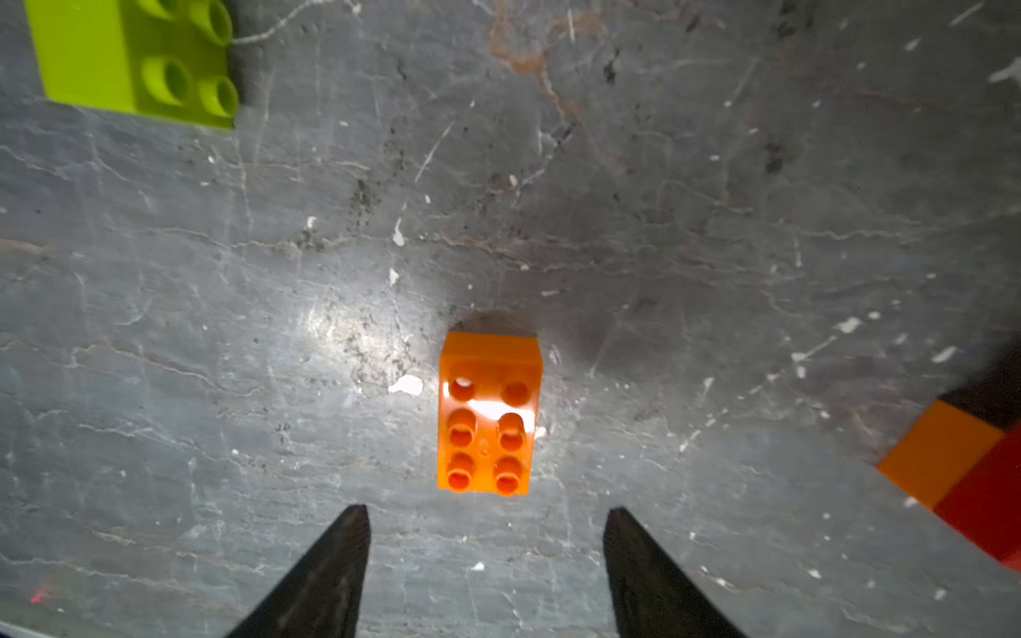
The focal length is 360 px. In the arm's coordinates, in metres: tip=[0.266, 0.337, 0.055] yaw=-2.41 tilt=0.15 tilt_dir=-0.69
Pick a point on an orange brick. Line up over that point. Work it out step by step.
Orange brick: pixel (491, 368)
Going straight down, the gripper lands at: (497, 466)
Gap right in the picture ≈ -0.002 m
Gap up in the picture ≈ 0.032 m
Picture right, in the arm's axes = (cos(yaw), sin(yaw)) = (cos(-2.41), sin(-2.41)) = (-0.744, -0.668)
Picture up, in the arm's axes = (-sin(yaw), cos(yaw)) = (0.668, -0.744)
Move = gap right * picture right + gap up * picture up = -0.002 * (-0.744, -0.668) + 0.032 * (0.668, -0.744) = (0.023, -0.022) m
New position = tip + move = (0.266, 0.337) + (0.023, -0.022) = (0.289, 0.315) m
Length of the move = sqrt(0.023^2 + (-0.022)^2) = 0.032 m
Lined up already (within 0.02 m)? 0.032 >= 0.02, so no
